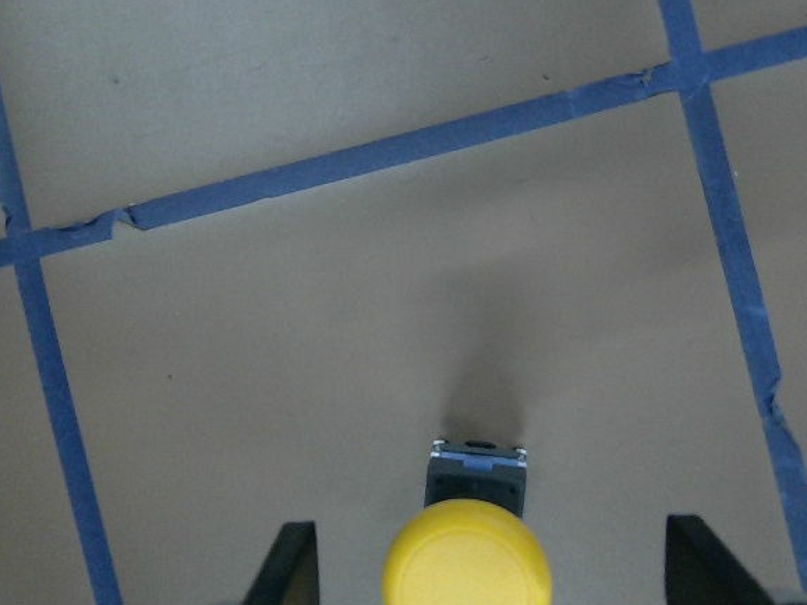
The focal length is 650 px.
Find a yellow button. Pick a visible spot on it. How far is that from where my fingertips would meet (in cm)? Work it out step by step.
Where the fingertips would meet: at (488, 541), depth ≈ 16.0 cm
Yellow button: at (467, 579), depth ≈ 15.6 cm
Forward = object depth - fingertip depth = 15.6 - 16.0 = -0.4 cm
Right of the fingertips ≈ -0.5 cm
Down from the fingertips ≈ 0.8 cm
Distance = √(forward² + right² + down²) = √((-0.4)² + (-0.5)² + 0.8²) = 1.0 cm
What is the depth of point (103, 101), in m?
0.232
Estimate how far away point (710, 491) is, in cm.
21.3
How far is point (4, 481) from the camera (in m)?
0.237
